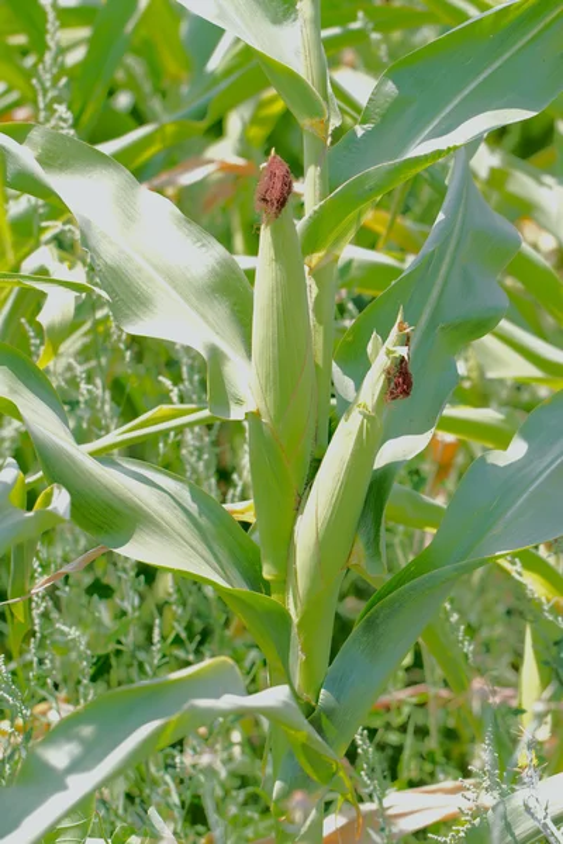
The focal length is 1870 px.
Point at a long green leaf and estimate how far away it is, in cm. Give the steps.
Location: (439, 328)
Edges: (368, 568), (465, 155)
Span in pixels = sqrt((465 - 368)^2 + (568 - 155)^2) = 424 px
Actual span: about 30.3 cm
Distance = focal length * actual span / span in pixels = 1870 * 30.3 / 424 = 133.6 cm
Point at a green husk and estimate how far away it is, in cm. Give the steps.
Location: (280, 391)
Edges: (277, 594), (286, 206)
Span in pixels = sqrt((286 - 277)^2 + (594 - 206)^2) = 388 px
Actual span: about 25.4 cm
Distance = focal length * actual span / span in pixels = 1870 * 25.4 / 388 = 122.4 cm
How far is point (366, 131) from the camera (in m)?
1.314
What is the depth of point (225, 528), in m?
1.258
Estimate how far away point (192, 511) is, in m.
1.240
